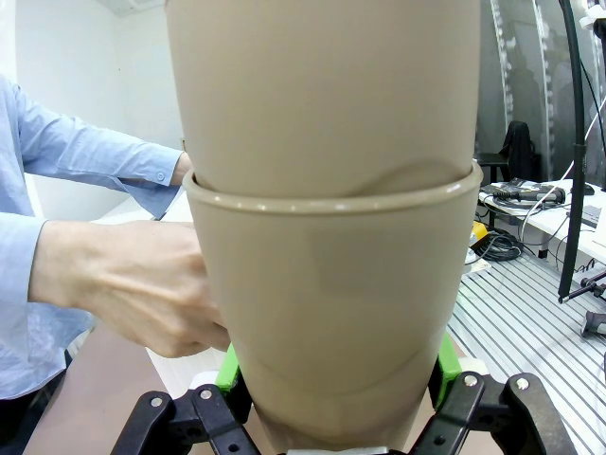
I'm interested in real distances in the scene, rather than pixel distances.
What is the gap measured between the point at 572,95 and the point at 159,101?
380.0 centimetres

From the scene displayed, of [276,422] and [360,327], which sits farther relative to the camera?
[276,422]

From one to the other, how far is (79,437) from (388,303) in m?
0.47

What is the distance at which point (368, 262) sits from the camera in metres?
0.06

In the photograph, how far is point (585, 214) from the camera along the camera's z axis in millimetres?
798

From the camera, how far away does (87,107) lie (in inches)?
83.42

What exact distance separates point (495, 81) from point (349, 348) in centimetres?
384.5

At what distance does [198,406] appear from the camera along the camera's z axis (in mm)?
89

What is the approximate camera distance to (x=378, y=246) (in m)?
0.06

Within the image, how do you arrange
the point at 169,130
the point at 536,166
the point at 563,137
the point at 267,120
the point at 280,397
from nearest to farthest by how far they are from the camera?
the point at 267,120
the point at 280,397
the point at 563,137
the point at 536,166
the point at 169,130

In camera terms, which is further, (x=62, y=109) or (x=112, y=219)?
(x=62, y=109)

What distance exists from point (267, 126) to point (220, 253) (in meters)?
0.03

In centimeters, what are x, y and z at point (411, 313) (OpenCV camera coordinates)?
(2.4, 1.8, 7.3)

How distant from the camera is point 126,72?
9.121ft

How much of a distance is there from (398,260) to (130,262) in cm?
18.2

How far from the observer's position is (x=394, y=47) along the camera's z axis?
0.05m

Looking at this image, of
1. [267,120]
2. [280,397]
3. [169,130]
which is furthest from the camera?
[169,130]

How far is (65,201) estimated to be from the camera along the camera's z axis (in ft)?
5.89

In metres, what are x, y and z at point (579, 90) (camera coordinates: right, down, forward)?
(0.485, -0.252, 0.425)

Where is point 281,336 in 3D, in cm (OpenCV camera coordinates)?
(-0.5, 2.3, 7.6)

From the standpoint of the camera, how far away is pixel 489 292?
74.4cm

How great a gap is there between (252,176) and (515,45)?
3668mm
